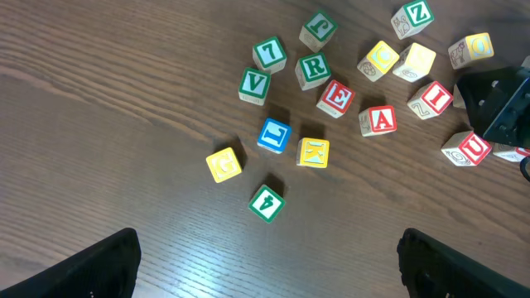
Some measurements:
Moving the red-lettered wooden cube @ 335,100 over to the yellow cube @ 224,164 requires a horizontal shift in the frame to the left.
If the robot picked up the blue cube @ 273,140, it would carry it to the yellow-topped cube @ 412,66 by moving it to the right in the frame.
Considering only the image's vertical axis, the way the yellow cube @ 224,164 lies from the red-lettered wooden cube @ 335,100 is down.
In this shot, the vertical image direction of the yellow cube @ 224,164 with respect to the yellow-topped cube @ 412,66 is down.
